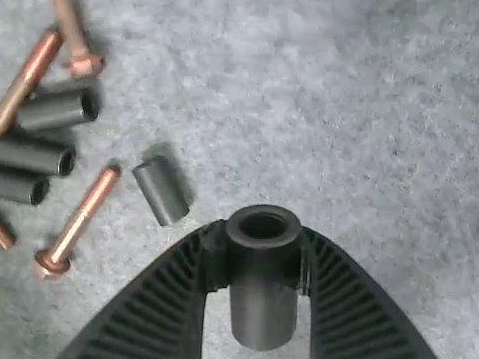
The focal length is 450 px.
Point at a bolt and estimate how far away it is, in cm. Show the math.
Pixel: (51, 262)
Opposite edges: (40, 276), (117, 180)
Apparent size = sqrt((117 - 40)^2 + (276 - 180)^2) = 123 px
True size: about 6.8 cm
Depth = focal length * true size / apparent size = 450 * 6.8 / 123 = 24.9 cm
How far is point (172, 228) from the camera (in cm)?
25.9
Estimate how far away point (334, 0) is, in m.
0.220
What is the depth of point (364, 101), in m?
0.232
